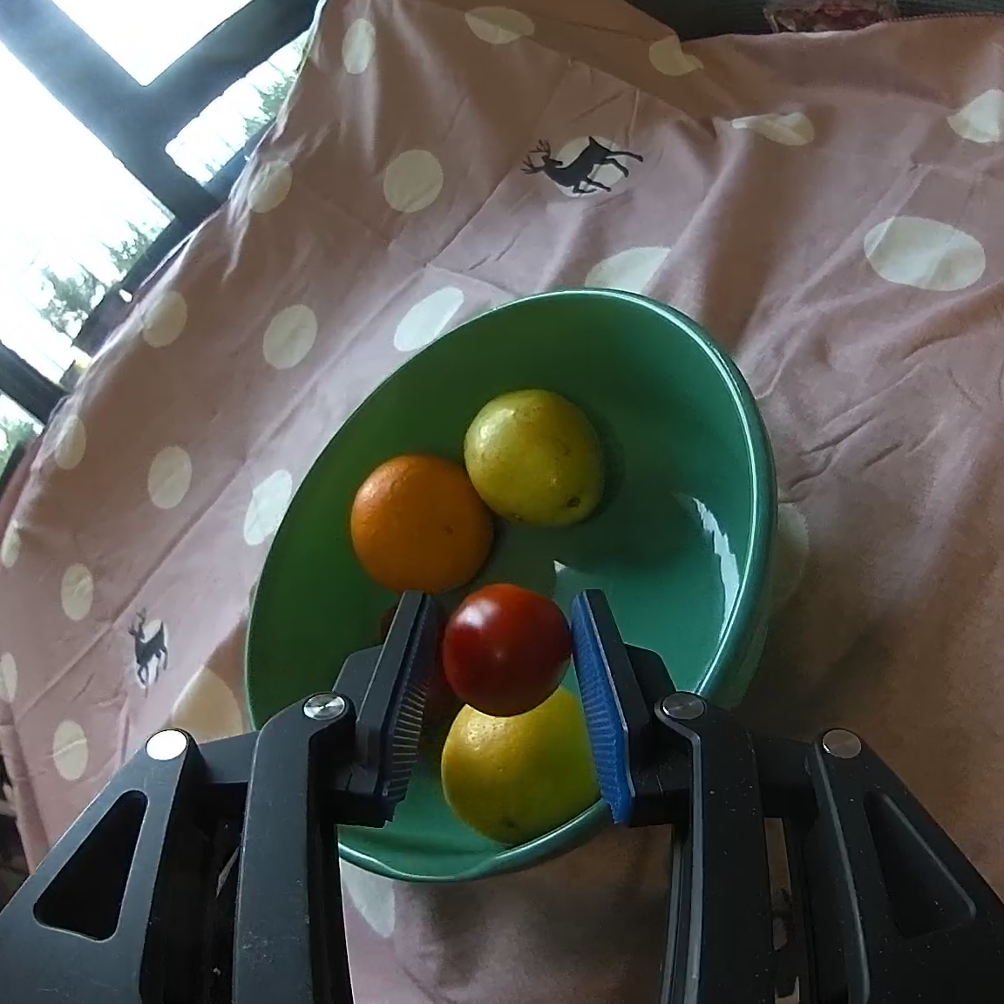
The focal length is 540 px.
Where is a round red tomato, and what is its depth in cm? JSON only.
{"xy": [507, 647], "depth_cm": 10.1}
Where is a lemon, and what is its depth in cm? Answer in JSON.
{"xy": [517, 768], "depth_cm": 12.8}
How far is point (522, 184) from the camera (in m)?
0.439
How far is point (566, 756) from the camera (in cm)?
12.8
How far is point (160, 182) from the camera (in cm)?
88.8
